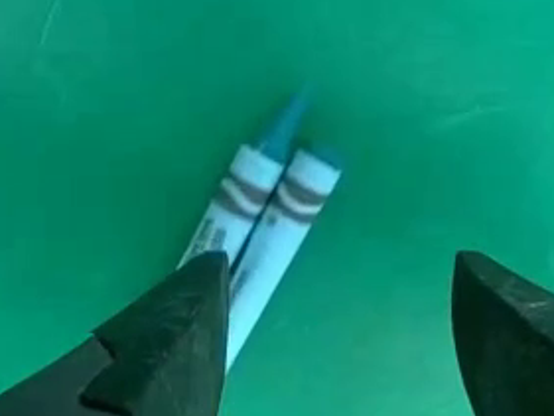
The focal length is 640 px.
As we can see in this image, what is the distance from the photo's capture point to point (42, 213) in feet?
0.41

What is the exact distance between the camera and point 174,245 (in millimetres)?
126

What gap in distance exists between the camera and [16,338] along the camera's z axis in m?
0.13

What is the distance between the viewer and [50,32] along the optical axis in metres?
0.12

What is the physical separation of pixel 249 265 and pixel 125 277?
0.087 feet

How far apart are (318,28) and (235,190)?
3.4 centimetres

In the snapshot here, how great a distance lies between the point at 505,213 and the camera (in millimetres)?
127

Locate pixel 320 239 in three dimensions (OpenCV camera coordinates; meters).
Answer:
(0.009, 0.006, 0.127)

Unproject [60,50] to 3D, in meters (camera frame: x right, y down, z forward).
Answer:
(-0.040, -0.029, 0.118)

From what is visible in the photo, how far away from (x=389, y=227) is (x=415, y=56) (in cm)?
3.4

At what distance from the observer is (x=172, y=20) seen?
0.384 feet

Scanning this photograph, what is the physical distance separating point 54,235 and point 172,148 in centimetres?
2.8

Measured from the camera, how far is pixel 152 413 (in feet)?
0.21

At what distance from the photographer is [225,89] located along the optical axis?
12.0 centimetres

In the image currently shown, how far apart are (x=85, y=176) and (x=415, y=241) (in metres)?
0.07

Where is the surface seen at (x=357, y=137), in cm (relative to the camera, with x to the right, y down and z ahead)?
(1.6, -1.4, 12.3)

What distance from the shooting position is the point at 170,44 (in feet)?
0.39

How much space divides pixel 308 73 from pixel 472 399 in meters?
0.06
